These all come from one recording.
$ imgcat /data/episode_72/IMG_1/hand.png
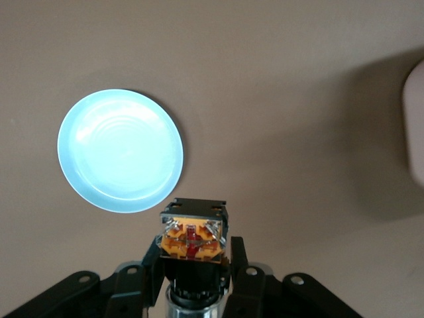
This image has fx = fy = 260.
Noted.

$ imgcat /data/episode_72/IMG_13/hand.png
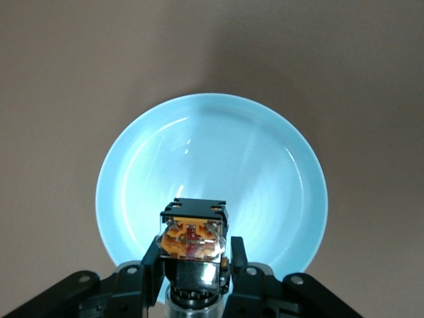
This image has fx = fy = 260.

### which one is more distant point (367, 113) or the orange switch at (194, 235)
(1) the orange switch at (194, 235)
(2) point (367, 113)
2

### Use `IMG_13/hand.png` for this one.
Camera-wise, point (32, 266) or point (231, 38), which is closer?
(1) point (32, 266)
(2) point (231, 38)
2

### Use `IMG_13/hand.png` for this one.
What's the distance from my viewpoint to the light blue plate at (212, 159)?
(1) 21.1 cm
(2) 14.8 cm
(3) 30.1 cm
1

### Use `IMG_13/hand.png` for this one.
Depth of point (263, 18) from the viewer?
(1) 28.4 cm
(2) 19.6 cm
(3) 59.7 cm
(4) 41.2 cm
2

